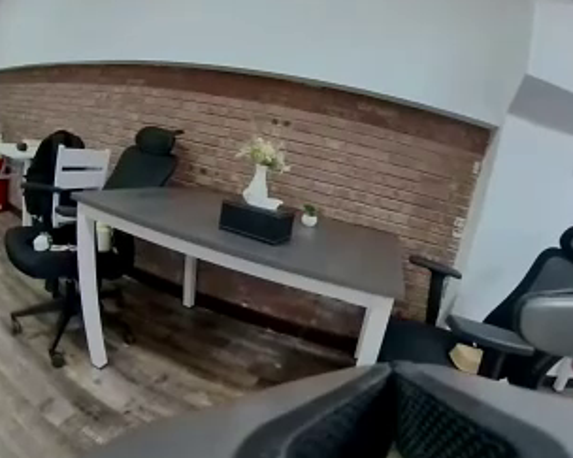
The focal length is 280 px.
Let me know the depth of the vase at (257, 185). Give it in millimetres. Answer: 1433
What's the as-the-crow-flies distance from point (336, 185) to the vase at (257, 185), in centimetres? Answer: 40.8
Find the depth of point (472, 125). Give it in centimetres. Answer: 119.8
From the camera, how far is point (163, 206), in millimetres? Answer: 1133
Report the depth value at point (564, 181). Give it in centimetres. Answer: 89.5
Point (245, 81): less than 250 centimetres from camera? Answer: yes
